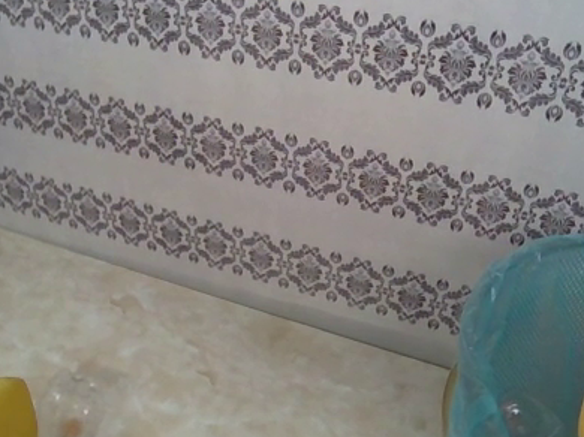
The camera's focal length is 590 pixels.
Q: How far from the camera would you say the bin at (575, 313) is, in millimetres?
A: 404 millimetres.
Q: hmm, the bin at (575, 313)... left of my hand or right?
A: Right.
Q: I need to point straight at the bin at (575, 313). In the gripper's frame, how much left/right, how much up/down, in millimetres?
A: Right 187 millimetres and down 183 millimetres.
